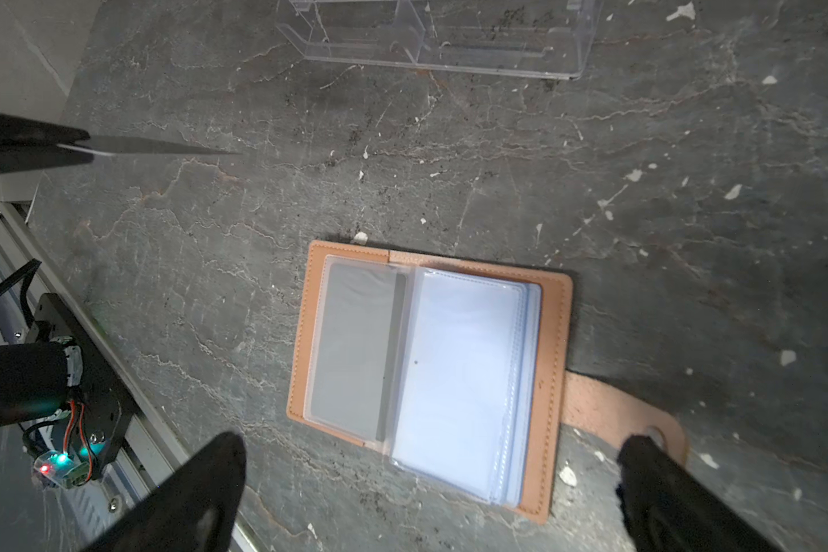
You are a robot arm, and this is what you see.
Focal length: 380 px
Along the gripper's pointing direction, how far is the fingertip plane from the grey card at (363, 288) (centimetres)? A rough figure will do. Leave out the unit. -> 12
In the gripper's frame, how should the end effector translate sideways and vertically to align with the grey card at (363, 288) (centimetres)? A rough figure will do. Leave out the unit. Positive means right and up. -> [-4, -4]
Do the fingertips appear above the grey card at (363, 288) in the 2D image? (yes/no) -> No
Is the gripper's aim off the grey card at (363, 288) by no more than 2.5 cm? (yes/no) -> No
